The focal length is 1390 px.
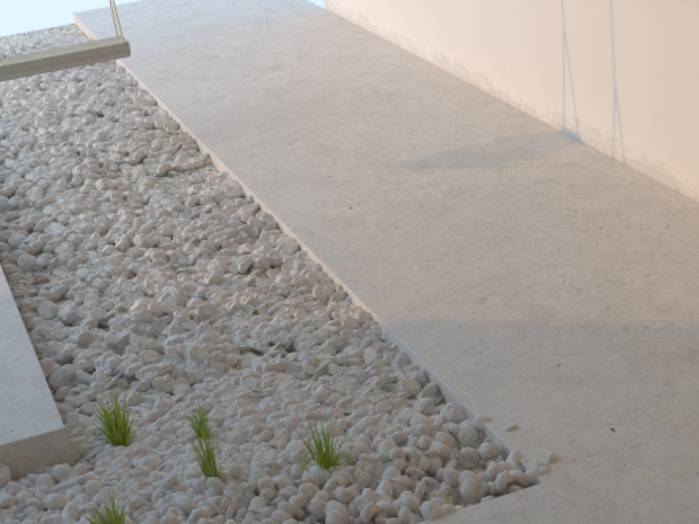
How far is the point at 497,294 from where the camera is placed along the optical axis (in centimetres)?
363

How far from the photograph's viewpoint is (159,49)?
677 centimetres

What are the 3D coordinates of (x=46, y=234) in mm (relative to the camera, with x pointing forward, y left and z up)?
(4542, 951, 78)

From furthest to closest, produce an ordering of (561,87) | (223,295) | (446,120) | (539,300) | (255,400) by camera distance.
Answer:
(446,120)
(561,87)
(223,295)
(539,300)
(255,400)

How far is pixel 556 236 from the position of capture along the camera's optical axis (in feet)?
12.9

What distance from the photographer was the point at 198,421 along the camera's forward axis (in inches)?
125

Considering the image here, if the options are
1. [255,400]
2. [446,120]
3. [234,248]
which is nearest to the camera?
[255,400]

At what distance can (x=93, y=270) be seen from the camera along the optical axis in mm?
4334

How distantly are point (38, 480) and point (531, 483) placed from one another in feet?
3.55

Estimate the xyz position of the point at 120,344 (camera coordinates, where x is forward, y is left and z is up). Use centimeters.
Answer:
(368, 59, -22)

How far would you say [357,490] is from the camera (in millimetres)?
2833

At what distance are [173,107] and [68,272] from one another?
157cm

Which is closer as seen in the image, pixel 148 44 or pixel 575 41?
pixel 575 41

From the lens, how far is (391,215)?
4281 millimetres

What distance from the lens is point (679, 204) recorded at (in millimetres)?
4047

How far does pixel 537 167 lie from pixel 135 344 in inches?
61.3

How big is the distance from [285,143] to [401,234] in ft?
3.67

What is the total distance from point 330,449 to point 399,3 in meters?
3.52

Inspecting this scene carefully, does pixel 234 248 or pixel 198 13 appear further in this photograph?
pixel 198 13

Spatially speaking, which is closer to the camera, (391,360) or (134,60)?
(391,360)

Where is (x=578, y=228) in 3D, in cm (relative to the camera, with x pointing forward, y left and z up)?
(398, -66, 10)

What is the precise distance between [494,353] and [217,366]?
2.28 ft

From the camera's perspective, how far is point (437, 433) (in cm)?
296
